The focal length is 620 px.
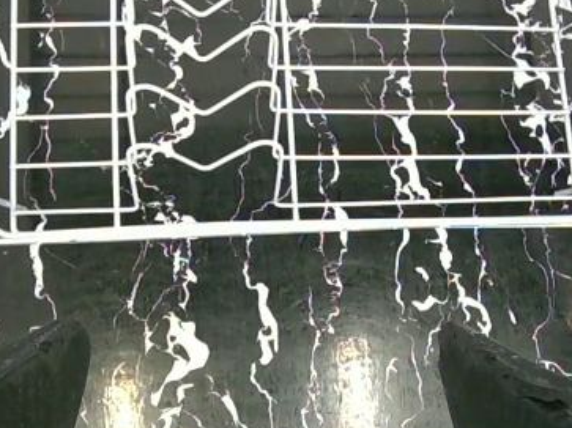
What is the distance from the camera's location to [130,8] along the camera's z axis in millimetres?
419

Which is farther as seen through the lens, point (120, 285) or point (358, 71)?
point (358, 71)

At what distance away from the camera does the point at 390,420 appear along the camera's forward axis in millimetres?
399

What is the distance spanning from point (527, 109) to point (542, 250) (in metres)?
0.102

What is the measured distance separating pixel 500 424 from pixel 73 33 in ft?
1.269

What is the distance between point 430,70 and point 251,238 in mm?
175

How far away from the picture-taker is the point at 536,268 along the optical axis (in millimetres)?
427

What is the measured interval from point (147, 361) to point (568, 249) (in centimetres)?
29.8

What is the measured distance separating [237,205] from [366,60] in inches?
5.38

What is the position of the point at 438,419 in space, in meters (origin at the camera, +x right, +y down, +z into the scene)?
(0.102, 0.137, 0.403)

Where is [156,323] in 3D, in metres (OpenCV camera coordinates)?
(-0.083, 0.070, 0.390)

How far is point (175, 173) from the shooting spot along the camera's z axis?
40.6cm

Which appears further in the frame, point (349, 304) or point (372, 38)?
point (372, 38)

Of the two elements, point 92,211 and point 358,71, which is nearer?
point 92,211

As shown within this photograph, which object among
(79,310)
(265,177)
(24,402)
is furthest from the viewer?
(265,177)

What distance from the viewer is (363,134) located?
427mm

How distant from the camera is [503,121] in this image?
44.1cm

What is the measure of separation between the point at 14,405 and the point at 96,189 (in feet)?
1.017

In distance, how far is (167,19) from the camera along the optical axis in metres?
0.422

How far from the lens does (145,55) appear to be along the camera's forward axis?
416 millimetres

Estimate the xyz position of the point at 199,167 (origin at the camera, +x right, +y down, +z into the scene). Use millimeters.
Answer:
(-58, -30, 409)

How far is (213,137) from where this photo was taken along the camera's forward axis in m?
0.413

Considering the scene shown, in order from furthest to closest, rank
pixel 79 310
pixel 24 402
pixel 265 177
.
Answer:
pixel 265 177 → pixel 79 310 → pixel 24 402
